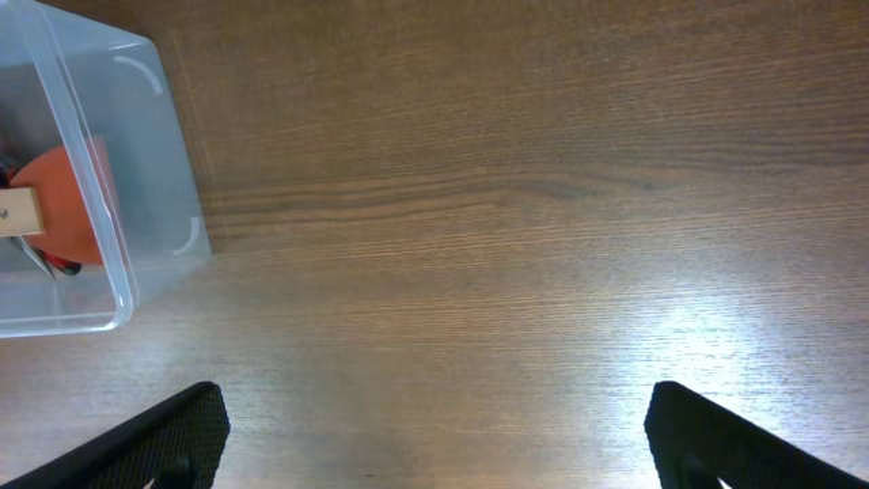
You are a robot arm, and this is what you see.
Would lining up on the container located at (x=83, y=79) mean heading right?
nope
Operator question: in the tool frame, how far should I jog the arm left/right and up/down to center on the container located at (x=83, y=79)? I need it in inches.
The gripper should go 7.4 inches to the left and 2.1 inches up.
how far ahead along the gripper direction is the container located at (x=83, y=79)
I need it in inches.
7.0 inches or so.
